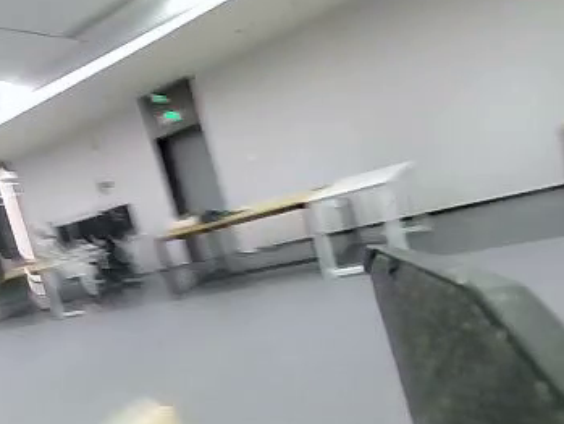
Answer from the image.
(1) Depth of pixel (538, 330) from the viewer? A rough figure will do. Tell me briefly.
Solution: From the viewpoint of this photo, pixel (538, 330) is 7 centimeters away.
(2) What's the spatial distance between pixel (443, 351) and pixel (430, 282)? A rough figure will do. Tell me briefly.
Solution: Taking depth into account, pixel (443, 351) and pixel (430, 282) are 1 centimeter apart.
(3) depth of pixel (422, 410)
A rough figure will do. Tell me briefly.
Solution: In camera coordinates, pixel (422, 410) has a depth of 8 centimeters.
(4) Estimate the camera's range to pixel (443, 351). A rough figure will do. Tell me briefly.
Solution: The camera sees pixel (443, 351) at a depth of 8 centimeters.
